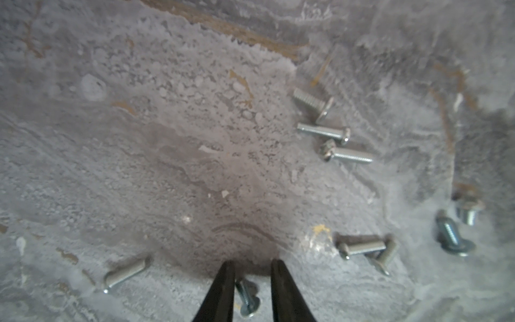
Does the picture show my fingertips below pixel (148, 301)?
No.
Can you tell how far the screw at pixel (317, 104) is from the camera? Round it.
About 7 cm.
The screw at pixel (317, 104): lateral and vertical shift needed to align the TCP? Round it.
About 3 cm to the right and 8 cm up.
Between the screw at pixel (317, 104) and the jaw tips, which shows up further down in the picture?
The jaw tips are further down in the picture.
